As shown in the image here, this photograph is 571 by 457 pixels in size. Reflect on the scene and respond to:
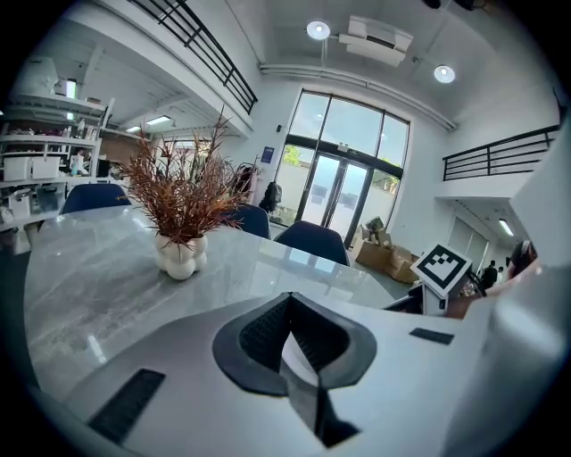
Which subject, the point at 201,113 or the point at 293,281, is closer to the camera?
the point at 293,281

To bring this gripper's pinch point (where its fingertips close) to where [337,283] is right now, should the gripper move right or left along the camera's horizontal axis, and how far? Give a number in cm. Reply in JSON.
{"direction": "right", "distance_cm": 14.6}

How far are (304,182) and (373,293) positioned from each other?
3609 millimetres

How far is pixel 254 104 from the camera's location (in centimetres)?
321.8

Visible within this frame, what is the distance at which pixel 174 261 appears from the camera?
199 mm

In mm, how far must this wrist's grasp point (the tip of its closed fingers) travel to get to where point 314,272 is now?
329

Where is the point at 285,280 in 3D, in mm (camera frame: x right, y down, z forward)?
(-4, 136, 332)

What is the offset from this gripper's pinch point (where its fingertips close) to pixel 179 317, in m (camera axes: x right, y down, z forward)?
(-0.167, 0.080, 0.036)

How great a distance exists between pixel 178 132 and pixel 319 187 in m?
5.119

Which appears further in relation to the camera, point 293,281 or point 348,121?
point 348,121

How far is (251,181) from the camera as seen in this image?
3112 mm

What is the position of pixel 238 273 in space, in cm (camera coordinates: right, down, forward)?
(-11.6, 11.0, 30.3)

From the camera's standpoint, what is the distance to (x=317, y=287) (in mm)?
336

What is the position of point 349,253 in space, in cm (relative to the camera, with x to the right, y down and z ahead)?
(166.4, 68.5, 341.6)

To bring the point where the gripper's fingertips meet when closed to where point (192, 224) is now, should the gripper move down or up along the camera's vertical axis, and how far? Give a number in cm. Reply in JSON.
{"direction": "up", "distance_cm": 5.9}

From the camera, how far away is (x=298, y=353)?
15.4 cm

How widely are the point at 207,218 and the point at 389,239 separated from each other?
371.4 cm

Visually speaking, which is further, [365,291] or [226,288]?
[365,291]

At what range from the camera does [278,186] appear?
3196 millimetres

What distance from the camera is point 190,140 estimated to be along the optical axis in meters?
3.360

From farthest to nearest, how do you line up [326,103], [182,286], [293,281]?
[326,103], [293,281], [182,286]

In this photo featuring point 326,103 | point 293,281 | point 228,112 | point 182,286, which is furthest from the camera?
point 326,103

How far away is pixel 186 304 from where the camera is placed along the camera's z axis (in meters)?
0.173

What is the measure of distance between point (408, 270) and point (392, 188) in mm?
2350

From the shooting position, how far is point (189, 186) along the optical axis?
174mm

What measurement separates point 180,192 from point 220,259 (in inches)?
8.57

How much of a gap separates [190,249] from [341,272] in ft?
1.526
